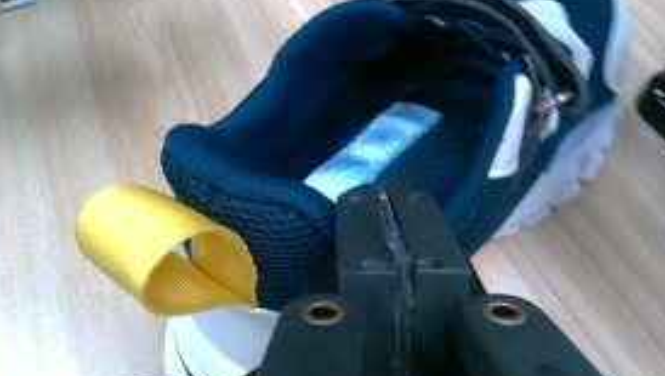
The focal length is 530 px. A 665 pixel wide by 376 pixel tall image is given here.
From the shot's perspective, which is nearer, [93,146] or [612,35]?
[612,35]

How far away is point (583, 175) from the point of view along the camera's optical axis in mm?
204

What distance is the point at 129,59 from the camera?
269 mm

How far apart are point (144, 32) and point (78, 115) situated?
0.059 metres

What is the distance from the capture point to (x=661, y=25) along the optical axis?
0.854 ft

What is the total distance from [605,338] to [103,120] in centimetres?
22.9

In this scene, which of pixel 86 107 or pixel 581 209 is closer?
pixel 581 209

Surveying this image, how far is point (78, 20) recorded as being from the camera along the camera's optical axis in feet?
0.945

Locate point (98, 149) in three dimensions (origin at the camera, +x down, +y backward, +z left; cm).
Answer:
(-1.7, -23.9, 10.6)

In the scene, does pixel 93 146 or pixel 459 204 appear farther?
pixel 93 146

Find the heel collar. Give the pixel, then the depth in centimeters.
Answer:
(248, 190), 8.4 centimeters

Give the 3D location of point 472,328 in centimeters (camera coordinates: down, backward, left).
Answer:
(1.8, -6.6, -1.7)

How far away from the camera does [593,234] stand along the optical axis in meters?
0.202

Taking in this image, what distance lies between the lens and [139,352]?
0.616 ft

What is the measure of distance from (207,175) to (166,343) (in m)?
0.123

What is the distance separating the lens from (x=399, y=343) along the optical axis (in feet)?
0.251

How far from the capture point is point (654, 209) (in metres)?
0.206

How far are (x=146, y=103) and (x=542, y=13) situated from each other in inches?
6.99
